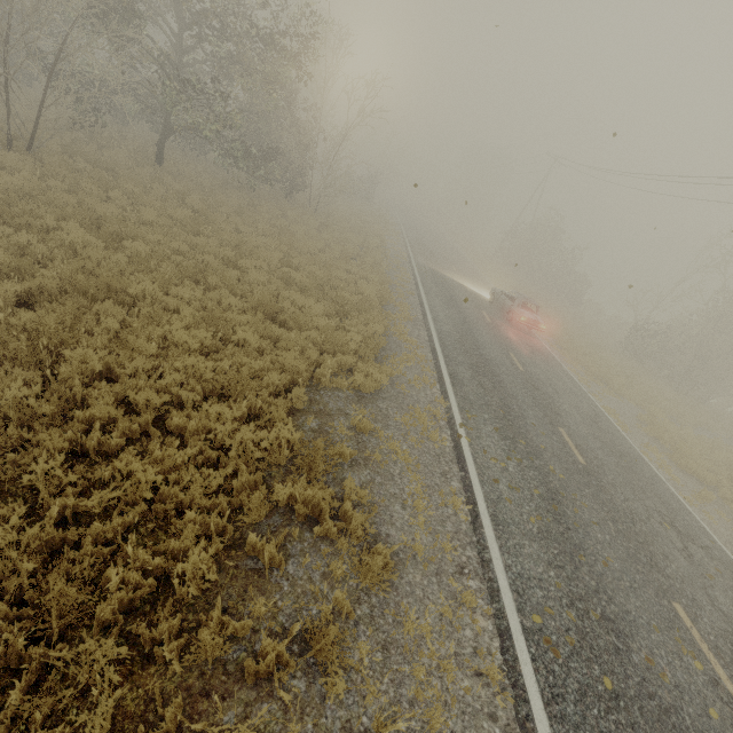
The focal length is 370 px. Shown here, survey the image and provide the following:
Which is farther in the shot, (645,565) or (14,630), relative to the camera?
(645,565)

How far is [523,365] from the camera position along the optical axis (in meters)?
14.5

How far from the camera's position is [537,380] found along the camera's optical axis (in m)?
13.7

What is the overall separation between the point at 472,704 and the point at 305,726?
199cm

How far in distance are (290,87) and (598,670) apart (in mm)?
26992

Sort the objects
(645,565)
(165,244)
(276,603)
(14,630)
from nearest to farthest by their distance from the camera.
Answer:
1. (14,630)
2. (276,603)
3. (645,565)
4. (165,244)

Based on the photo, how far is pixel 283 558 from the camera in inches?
176

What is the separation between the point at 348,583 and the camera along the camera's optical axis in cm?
482

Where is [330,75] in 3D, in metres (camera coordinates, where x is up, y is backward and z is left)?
(16.12, -20.27, 1.99)

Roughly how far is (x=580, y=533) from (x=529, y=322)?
13790 millimetres

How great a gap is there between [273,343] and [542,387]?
32.1 ft

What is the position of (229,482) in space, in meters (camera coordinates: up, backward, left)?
(-1.72, -5.43, 2.03)

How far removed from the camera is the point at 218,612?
12.4ft

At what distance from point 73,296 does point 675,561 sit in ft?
43.5

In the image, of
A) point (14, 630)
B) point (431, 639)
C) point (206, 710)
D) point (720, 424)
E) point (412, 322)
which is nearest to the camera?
point (14, 630)

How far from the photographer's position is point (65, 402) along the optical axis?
5543mm

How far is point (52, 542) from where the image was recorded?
3963mm

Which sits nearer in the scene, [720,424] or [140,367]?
[140,367]

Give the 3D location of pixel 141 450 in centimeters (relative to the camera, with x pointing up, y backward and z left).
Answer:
(-125, -543, 334)

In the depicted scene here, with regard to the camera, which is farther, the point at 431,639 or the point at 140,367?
the point at 140,367

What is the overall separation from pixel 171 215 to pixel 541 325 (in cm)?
1757

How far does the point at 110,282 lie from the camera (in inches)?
301

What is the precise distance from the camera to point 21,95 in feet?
62.2
